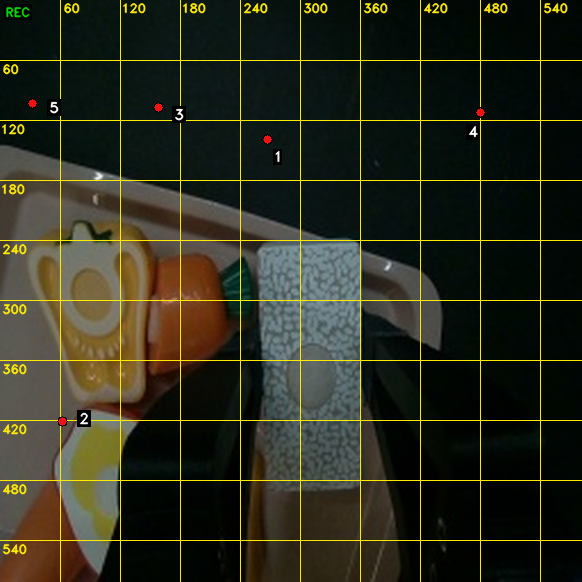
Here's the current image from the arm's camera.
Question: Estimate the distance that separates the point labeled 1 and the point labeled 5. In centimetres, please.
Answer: approximately 11.6 centimetres

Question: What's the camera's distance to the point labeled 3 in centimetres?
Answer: approximately 17.1 centimetres

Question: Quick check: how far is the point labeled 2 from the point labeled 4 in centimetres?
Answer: approximately 22.9 centimetres

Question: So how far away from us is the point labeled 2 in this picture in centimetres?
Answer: approximately 16.9 centimetres

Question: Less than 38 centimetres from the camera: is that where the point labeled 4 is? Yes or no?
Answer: yes

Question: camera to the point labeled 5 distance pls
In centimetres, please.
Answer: approximately 17.3 centimetres

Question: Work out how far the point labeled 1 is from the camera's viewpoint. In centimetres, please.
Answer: approximately 17.1 centimetres

